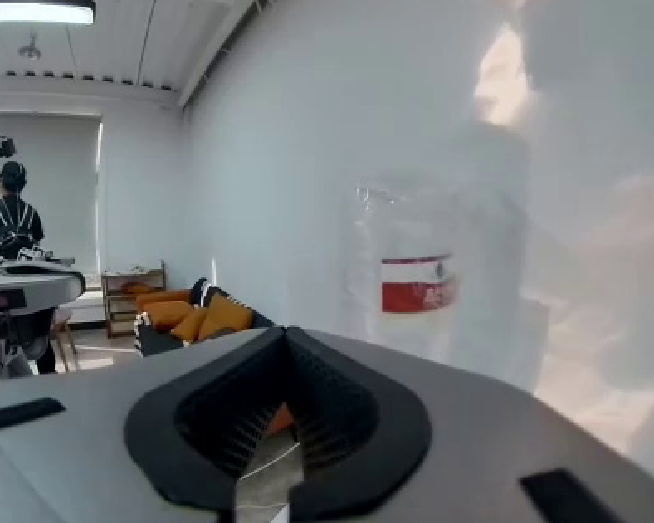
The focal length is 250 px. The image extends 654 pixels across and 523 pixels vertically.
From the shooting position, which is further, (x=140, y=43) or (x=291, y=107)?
(x=140, y=43)

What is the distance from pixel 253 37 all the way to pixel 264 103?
1.944ft

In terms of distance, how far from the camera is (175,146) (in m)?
2.28

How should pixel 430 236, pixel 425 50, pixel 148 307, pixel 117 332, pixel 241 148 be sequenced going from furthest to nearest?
pixel 117 332, pixel 148 307, pixel 241 148, pixel 425 50, pixel 430 236

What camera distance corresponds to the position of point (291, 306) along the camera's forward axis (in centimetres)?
121.8

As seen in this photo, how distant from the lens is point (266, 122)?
1.17 metres

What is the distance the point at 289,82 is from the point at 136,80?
2.17 metres

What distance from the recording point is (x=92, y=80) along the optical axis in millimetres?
1444

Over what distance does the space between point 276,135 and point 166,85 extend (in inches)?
83.68

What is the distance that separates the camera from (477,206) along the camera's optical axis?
1.858 ft

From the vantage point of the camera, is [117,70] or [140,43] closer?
[140,43]

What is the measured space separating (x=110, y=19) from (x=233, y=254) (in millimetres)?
2039

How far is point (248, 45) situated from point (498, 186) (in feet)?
5.62

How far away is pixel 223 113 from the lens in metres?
1.56

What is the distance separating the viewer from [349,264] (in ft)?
1.62

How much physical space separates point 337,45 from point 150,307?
2157 millimetres

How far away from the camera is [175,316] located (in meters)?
1.63

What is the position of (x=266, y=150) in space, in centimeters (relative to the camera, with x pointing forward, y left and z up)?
(120.8, 31.6, 58.9)

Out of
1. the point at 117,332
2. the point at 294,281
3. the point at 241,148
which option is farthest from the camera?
the point at 117,332

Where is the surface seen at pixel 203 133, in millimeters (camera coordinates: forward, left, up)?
(1919, 1137, 1162)

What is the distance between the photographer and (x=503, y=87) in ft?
1.47

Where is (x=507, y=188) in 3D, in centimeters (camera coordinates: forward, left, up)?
(50.8, -42.0, 14.9)

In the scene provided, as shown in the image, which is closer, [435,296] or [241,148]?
[435,296]
